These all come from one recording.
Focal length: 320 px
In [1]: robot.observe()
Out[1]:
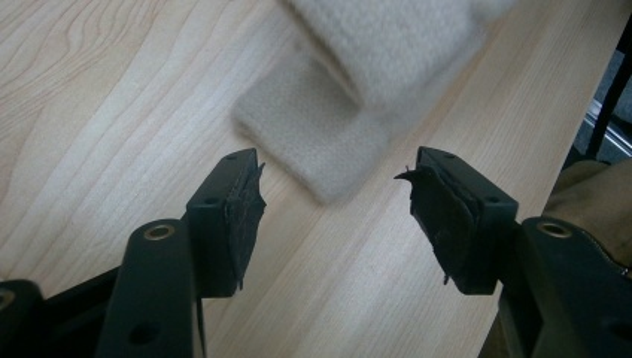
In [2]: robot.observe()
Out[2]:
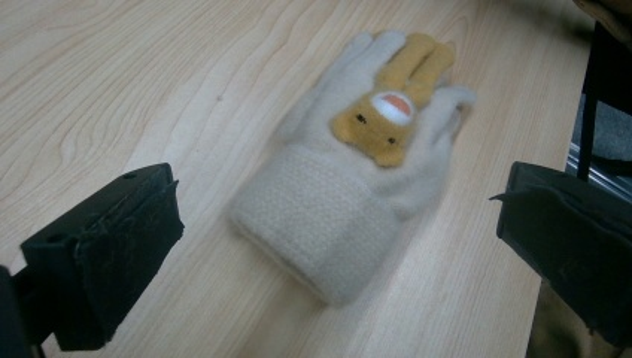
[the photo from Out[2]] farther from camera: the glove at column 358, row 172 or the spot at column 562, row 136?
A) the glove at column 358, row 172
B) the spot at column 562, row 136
B) the spot at column 562, row 136
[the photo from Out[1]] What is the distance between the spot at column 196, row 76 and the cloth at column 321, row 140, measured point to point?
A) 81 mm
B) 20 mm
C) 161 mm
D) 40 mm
A) 81 mm
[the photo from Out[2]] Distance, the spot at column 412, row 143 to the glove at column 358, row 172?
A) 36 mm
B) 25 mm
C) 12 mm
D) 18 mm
A) 36 mm
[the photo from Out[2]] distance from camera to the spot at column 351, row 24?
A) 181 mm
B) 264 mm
B) 264 mm
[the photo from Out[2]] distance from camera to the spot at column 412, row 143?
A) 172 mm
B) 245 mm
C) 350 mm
A) 172 mm
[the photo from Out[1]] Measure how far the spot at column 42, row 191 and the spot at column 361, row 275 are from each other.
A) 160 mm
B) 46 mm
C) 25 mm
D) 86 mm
A) 160 mm
